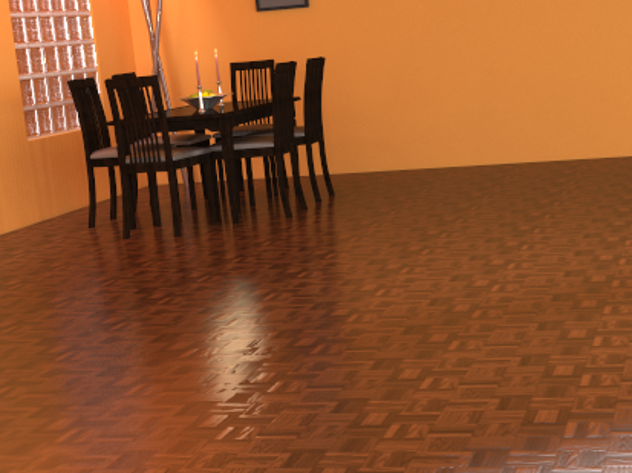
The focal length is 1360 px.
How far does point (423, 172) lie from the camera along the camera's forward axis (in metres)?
8.81

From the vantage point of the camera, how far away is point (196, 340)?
438 cm

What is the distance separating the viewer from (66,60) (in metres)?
8.49

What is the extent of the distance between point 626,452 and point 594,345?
980 millimetres

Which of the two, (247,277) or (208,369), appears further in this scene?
(247,277)

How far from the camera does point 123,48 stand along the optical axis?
927 centimetres

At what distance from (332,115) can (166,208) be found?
5.22ft

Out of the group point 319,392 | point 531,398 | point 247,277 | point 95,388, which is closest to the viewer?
point 531,398

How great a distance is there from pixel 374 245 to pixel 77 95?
7.37 feet

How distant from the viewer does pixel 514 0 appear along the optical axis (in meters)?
8.68

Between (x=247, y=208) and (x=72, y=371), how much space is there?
3657mm

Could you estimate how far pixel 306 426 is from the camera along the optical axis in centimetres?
329

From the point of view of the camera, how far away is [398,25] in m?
8.91

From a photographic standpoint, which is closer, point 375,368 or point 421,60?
point 375,368

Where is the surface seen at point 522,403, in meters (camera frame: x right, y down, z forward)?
(0.51, 0.41, 3.31)

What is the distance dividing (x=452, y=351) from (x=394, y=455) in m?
0.95

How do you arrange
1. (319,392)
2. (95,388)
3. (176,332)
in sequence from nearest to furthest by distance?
(319,392) → (95,388) → (176,332)

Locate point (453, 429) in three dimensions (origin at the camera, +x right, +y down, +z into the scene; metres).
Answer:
(0.32, 0.45, 3.14)

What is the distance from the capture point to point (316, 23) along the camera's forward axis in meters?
9.06

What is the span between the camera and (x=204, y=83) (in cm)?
934

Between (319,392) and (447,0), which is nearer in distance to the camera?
(319,392)

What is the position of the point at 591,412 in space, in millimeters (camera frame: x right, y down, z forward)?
(653, 417, 3173)

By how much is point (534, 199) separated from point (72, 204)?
298 cm
